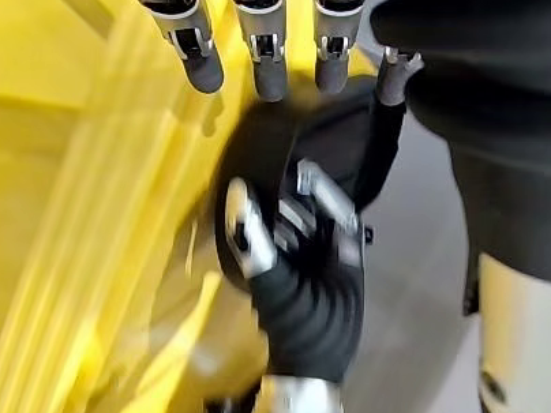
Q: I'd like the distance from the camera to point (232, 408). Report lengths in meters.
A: 0.234 m
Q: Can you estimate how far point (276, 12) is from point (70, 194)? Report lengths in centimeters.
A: 13.9 cm
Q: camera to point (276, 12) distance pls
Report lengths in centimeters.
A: 14.0 cm
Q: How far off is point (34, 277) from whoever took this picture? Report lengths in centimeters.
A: 22.6 cm
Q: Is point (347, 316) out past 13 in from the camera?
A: no
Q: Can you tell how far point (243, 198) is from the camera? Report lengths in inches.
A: 8.3 in
